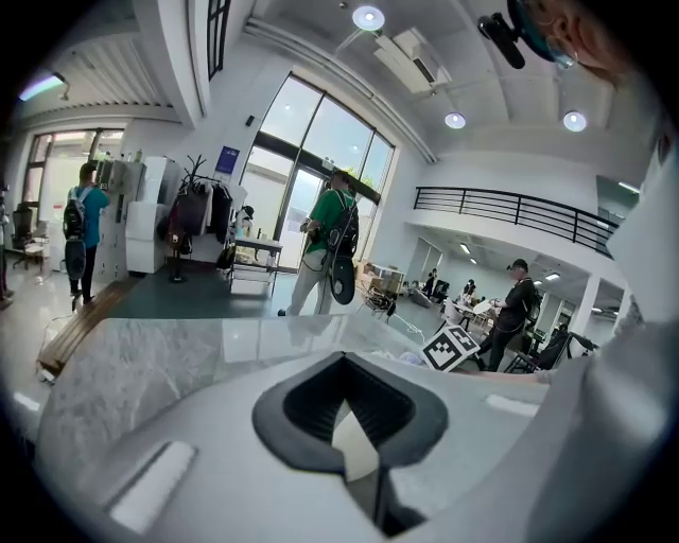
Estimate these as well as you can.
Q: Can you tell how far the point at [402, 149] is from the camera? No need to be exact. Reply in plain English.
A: The camera is 13ft from the point at [402, 149].
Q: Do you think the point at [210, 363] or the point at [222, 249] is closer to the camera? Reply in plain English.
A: The closer one is the point at [210, 363].
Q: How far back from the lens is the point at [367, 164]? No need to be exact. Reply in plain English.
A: Roughly 13ft.
